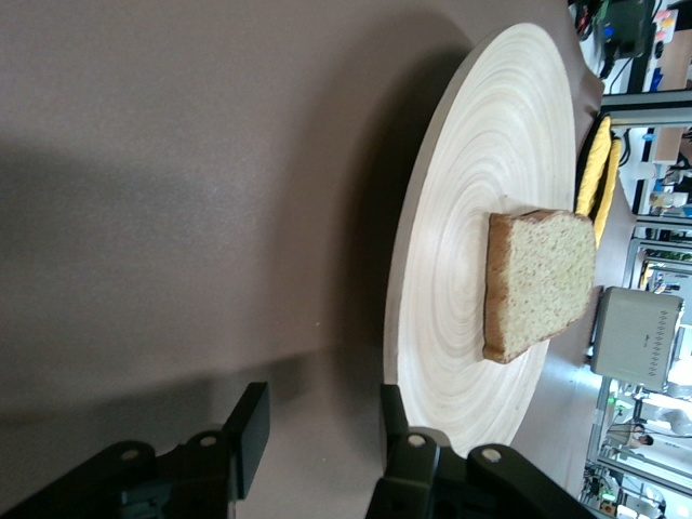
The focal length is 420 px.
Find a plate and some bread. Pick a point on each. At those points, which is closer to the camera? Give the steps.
Plate: pixel (495, 154), depth ≈ 29.4 cm
Bread: pixel (542, 251), depth ≈ 34.2 cm
Comparison: 29.4 < 34.2
Closer: plate
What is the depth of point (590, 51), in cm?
59.6
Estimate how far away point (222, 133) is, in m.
0.143
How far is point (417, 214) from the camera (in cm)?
17.2
